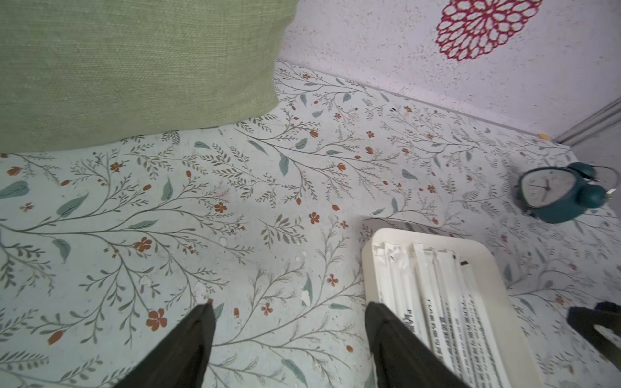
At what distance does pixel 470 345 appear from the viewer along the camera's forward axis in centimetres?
26.3

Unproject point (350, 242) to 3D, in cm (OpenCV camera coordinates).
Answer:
(7.2, 6.6, 29.9)

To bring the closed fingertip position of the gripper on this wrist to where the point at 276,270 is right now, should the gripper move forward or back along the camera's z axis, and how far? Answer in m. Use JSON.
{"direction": "forward", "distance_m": 0.163}

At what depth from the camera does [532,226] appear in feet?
1.327

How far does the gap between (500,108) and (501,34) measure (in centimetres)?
19.1

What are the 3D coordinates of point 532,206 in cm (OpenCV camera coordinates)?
(42.9, 2.5, 39.6)

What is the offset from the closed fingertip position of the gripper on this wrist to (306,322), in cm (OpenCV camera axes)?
(0.9, 8.6, 14.6)

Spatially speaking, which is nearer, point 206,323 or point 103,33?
point 206,323

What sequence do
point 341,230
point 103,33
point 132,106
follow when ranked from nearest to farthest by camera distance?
point 103,33 → point 132,106 → point 341,230

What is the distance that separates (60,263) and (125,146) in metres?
0.139

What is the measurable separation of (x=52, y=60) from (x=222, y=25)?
0.408 ft

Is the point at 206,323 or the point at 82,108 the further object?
the point at 82,108

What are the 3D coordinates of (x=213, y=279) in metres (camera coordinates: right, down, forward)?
(-0.092, 0.089, 0.238)

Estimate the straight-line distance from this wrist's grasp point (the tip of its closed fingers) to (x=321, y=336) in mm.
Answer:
175

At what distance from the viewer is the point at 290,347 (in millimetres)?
227

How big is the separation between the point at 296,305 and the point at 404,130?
14.88 inches

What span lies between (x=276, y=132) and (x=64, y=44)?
0.240 metres

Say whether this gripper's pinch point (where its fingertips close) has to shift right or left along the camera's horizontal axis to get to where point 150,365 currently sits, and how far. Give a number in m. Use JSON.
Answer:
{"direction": "left", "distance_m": 0.042}

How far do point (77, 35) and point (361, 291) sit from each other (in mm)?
341

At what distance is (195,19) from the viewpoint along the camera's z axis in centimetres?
16.9

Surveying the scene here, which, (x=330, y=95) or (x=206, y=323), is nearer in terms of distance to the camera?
(x=206, y=323)

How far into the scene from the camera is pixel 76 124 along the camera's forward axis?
21.7cm

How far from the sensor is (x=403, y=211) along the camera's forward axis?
0.347 metres

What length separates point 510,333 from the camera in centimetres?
26.1

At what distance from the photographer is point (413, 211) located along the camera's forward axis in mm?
353

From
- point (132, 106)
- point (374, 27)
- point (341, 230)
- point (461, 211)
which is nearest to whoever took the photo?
point (132, 106)

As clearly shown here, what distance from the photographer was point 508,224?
1.288 ft
